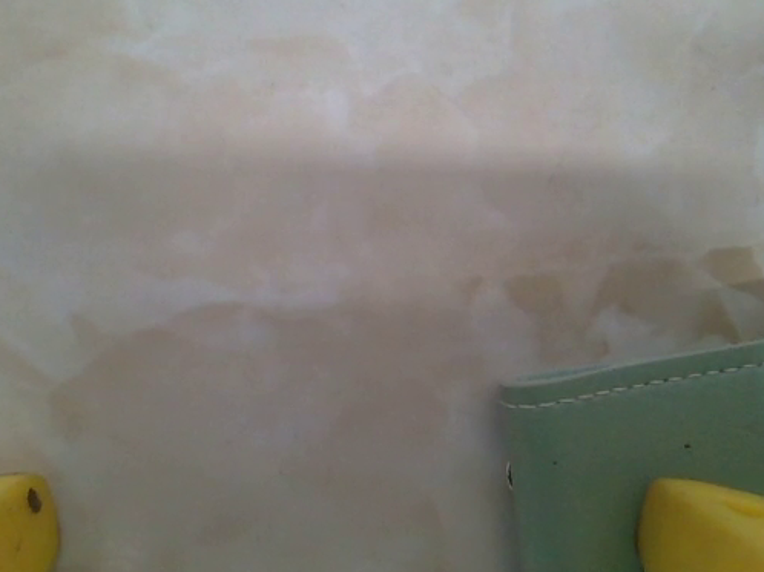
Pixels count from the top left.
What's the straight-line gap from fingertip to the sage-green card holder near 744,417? roughly 63mm
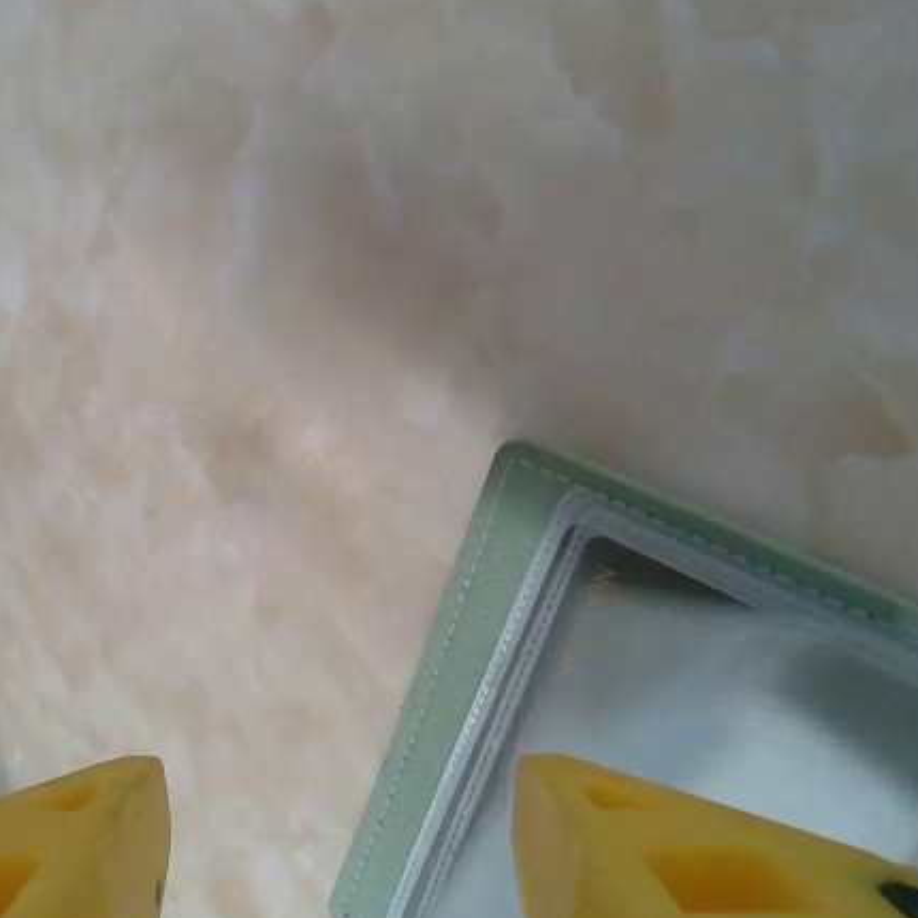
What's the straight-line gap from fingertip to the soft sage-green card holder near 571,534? roughly 63mm
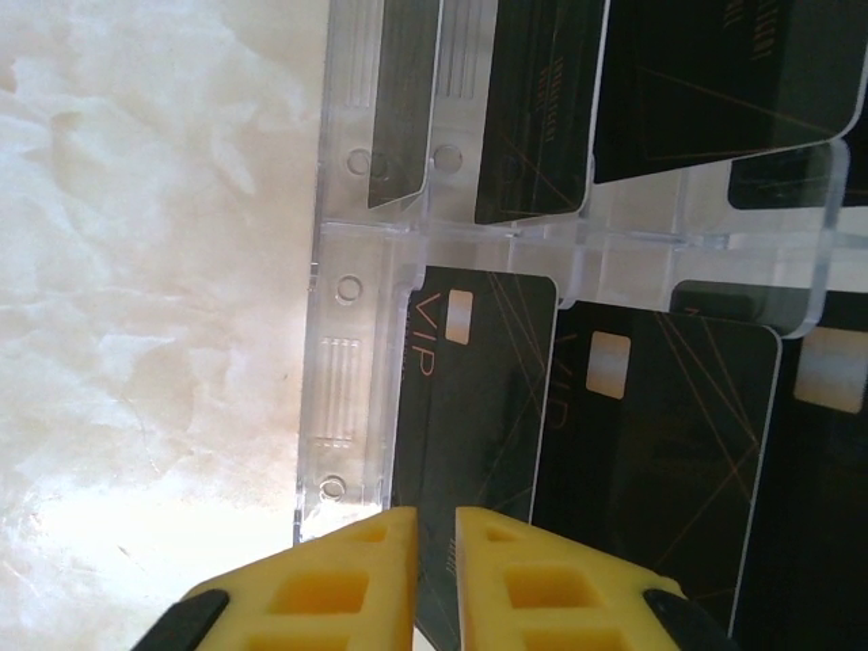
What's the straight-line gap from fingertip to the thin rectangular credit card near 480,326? roughly 40mm
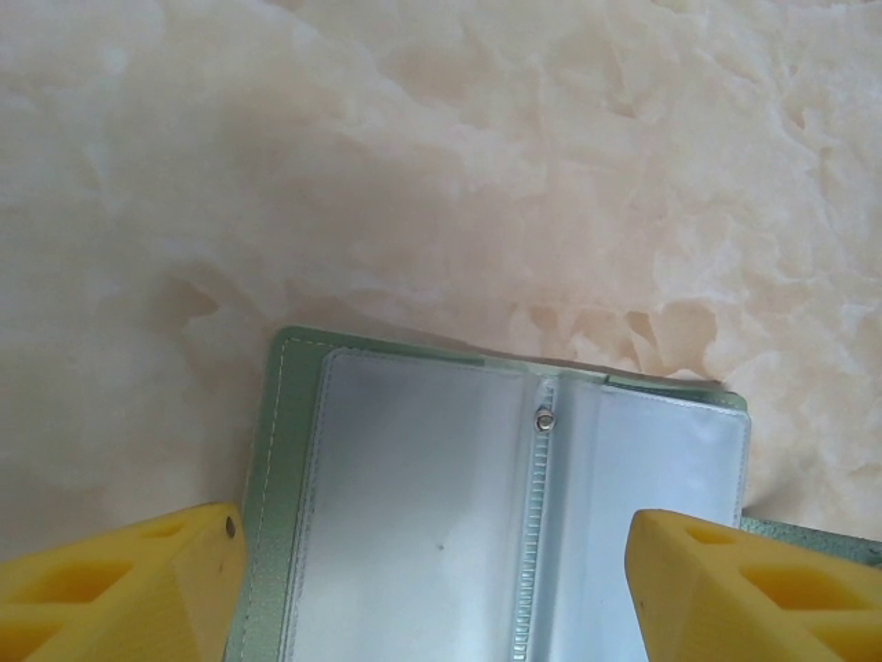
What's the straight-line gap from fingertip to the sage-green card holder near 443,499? roughly 48mm
